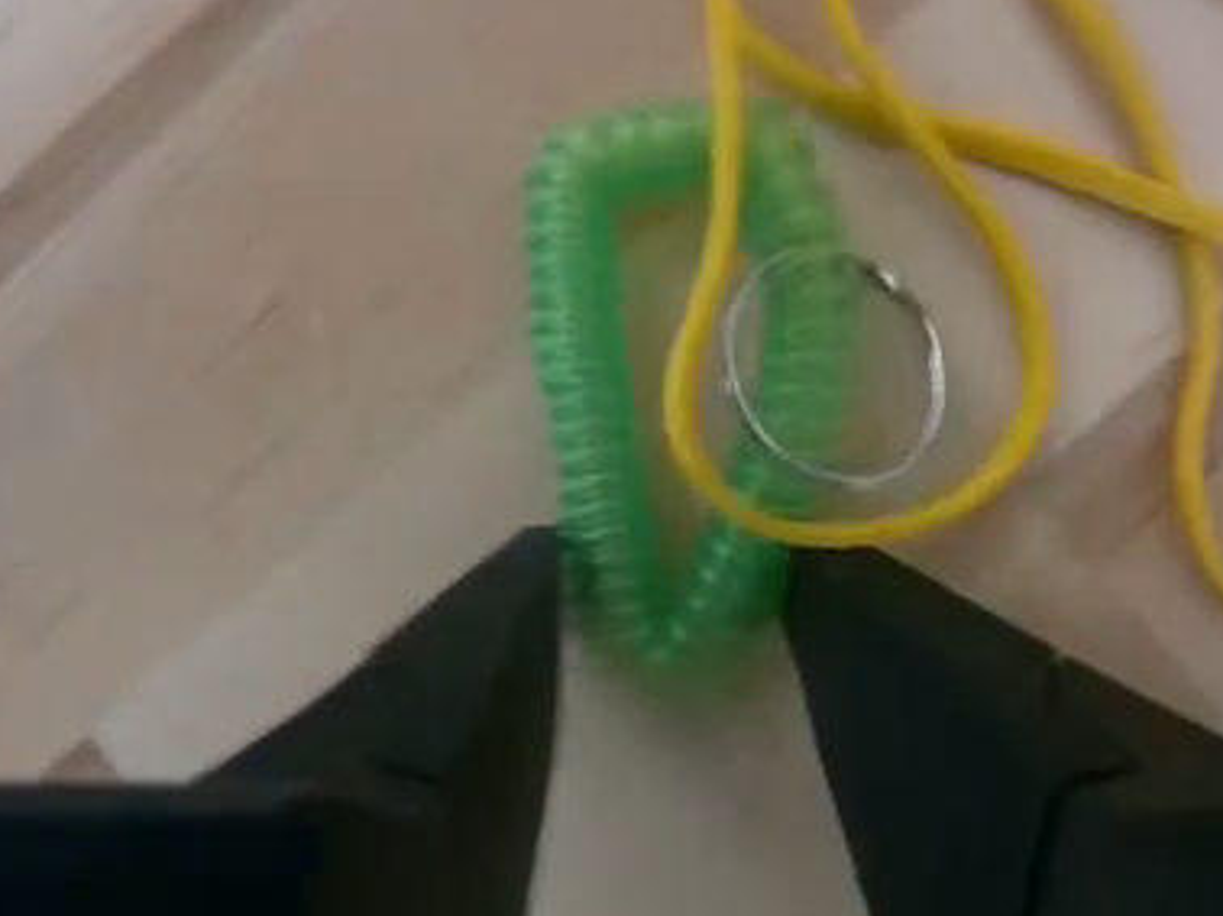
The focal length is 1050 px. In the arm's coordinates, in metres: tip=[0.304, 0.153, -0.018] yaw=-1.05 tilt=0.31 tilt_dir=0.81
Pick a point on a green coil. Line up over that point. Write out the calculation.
Green coil: pixel (664, 613)
Going straight down, the gripper lands at: (688, 562)
Error right in the picture ≈ -0.002 m
Error up in the picture ≈ -0.003 m
Picture right, in the arm's axes = (cos(yaw), sin(yaw)) = (cos(-1.05), sin(-1.05)) = (0.498, -0.867)
Picture up, in the arm's axes = (-sin(yaw), cos(yaw)) = (0.867, 0.498)
Move = error right × picture right + error up × picture up = -0.002 × (0.498, -0.867) + (-0.003) × (0.867, 0.498) = (-0.004, 0.000) m
Goal = tip + move = (0.304, 0.153) + (-0.004, 0.000) = (0.300, 0.153) m
Length of the move = √((-0.004)² + 0.000²) = 0.004 m
Lined up before moving (within 0.02 m)? 0.004 < 0.02, so yes
